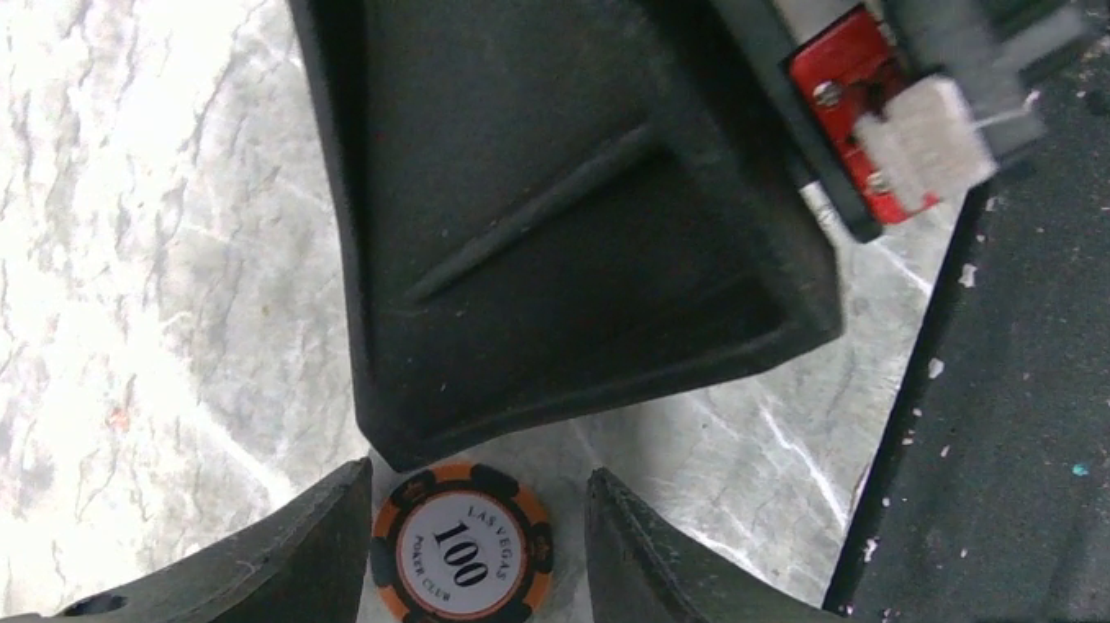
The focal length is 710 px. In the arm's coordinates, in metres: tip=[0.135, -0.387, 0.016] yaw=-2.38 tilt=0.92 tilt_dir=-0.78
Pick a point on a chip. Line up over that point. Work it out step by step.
Chip: pixel (462, 556)
Where the gripper would land: (478, 477)
Error right in the picture ≈ -0.004 m
Error up in the picture ≈ -0.017 m
Picture right, in the arm's axes = (cos(yaw), sin(yaw)) = (cos(-2.38), sin(-2.38)) = (-0.724, -0.690)
Picture up, in the arm's axes = (-sin(yaw), cos(yaw)) = (0.690, -0.724)
Move = error right × picture right + error up × picture up = -0.004 × (-0.724, -0.690) + (-0.017) × (0.690, -0.724) = (-0.009, 0.015) m
New position = tip + move = (0.135, -0.387) + (-0.009, 0.015) = (0.126, -0.372) m
Length of the move = √((-0.009)² + 0.015²) = 0.017 m
Lined up before the move (within 0.02 m)? 0.017 < 0.02, so yes
